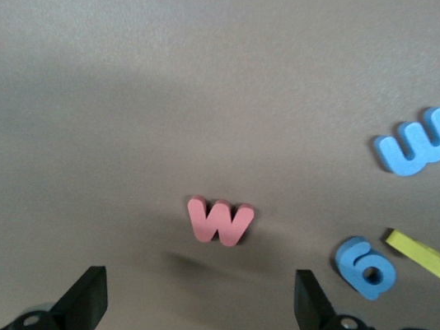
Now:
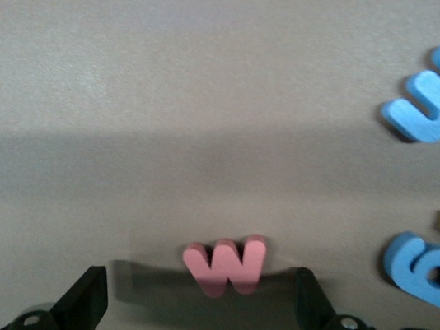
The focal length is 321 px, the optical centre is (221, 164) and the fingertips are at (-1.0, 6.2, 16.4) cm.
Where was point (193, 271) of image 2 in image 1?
[192, 217]
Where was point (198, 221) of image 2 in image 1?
[208, 180]
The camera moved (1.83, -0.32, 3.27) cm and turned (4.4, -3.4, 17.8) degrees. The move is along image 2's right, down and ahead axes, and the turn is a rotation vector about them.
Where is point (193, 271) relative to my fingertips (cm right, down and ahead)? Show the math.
In image 1: (192, 217)
Lens distortion: small
Without the rotation = (192, 217) rotated by (-4.4, 3.4, -17.8) degrees = (232, 246)
Disparity in x = 232 - 193 = 39 px
Pixels from centre = 232 - 221 = 11 px
Depth = (focal length · move right - pixels from centre · move ahead) / disparity = (321 · 1.83 - 11 · 3.27) / 39 = (587.43 - 35.97) / 39 = 551.46 / 39 = 14.1 cm
Right of the camera = (x - centre x) · depth / focal length = (193 - 221) · 14.1 / 321 = -1.2 cm
Down from the camera = (y - centre y) · depth / focal length = (271 - 164) · 14.1 / 321 = 4.7 cm
From the fingertips = (right, down, depth) - fingertips = (-1.2, 4.7, 14.1) - (-1.0, 6.2, 16.4) = (-0.2, -1.5, -2.3) cm
Between the fingers? maybe
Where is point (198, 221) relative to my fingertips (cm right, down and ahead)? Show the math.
In image 1: (208, 180)
Lens distortion: small
Without the rotation = (208, 180) rotated by (-4.4, 3.4, -17.8) degrees = (236, 205)
Disparity in x = 236 - 198 = 38 px
Pixels from centre = 236 - 221 = 15 px
Depth = (focal length · move right - pixels from centre · move ahead) / disparity = (321 · 1.83 - 15 · 3.27) / 38 = (587.43 - 49.05) / 38 = 538.38 / 38 = 14.2 cm
Right of the camera = (x - centre x) · depth / focal length = (198 - 221) · 14.2 / 321 = -1.0 cm
Down from the camera = (y - centre y) · depth / focal length = (221 - 164) · 14.2 / 321 = 2.5 cm
From the fingertips = (right, down, depth) - fingertips = (-1.0, 2.5, 14.2) - (-1.0, 6.2, 16.4) = (0.0, -3.7, -2.2) cm
Between the fingers? no
